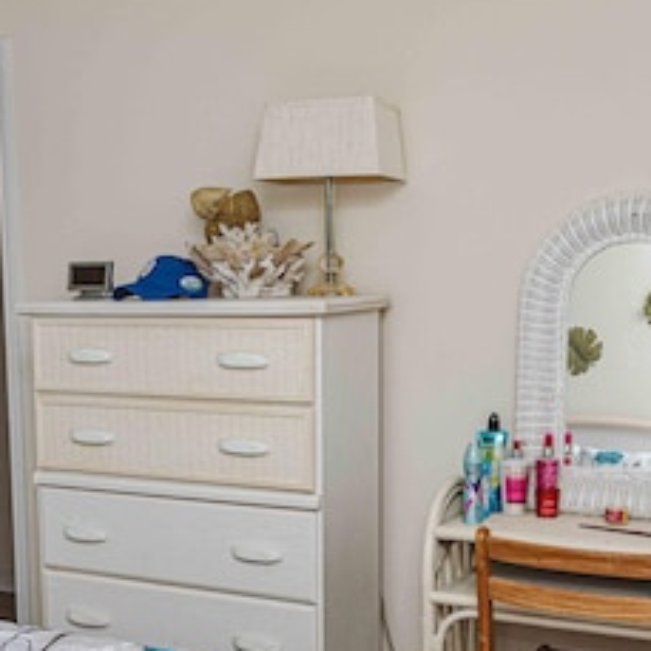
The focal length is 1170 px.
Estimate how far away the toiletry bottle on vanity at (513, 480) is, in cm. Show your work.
Edge pixels: (515, 438), (515, 513)
Actual size ≈ 18.3 cm
Size in the image = 513 - 438 = 75 px
Depth = focal length · actual size / size in the image = 1170 · 18.3 / 75 = 285.5 cm
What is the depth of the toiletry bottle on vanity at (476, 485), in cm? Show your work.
Edge pixels: (476, 436), (475, 524)
Actual size ≈ 21.2 cm
Size in the image = √((476 - 475)² + (524 - 436)²) = 88 px
Depth = focal length · actual size / size in the image = 1170 · 21.2 / 88 = 281.9 cm
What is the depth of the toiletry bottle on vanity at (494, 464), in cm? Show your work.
Edge pixels: (493, 412), (493, 513)
Actual size ≈ 24.8 cm
Size in the image = 513 - 412 = 101 px
Depth = focal length · actual size / size in the image = 1170 · 24.8 / 101 = 287.3 cm
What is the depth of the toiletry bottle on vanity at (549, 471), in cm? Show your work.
Edge pixels: (548, 433), (547, 518)
Actual size ≈ 20.4 cm
Size in the image = √((548 - 547)² + (518 - 433)²) = 85 px
Depth = focal length · actual size / size in the image = 1170 · 20.4 / 85 = 280.8 cm
